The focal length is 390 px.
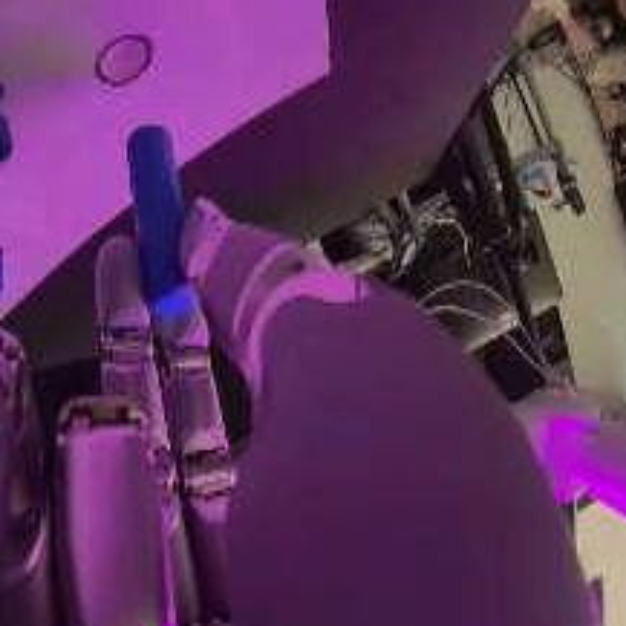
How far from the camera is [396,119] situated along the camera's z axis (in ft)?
1.157

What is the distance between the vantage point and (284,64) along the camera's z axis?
19.7 cm

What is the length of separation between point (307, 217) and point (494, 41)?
290mm

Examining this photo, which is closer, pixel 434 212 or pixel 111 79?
pixel 111 79

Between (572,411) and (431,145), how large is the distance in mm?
331

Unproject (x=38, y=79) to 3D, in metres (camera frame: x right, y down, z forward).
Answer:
(-0.091, -0.069, 0.106)

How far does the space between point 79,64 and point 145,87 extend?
37 mm

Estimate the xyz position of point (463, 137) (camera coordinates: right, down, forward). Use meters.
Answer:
(0.227, -0.216, 0.555)

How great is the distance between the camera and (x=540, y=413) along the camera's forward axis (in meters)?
0.471

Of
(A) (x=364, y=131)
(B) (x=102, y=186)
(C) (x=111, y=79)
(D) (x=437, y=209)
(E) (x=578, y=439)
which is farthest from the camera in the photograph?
(D) (x=437, y=209)

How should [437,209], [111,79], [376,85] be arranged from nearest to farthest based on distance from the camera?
[111,79], [376,85], [437,209]

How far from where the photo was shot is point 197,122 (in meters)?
0.199

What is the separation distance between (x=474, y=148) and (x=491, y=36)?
12.22 inches

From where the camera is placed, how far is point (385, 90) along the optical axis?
0.947 feet

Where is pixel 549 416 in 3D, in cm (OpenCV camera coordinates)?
(32.0, 10.0, 46.4)

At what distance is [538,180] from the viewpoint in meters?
1.399

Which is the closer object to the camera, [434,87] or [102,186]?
[102,186]

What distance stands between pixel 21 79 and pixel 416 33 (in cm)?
22.4

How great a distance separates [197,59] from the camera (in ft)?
0.512

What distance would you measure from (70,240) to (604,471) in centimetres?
58.7

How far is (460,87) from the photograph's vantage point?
1.124 feet

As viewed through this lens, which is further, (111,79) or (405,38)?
(405,38)

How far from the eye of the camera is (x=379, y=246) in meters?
1.629
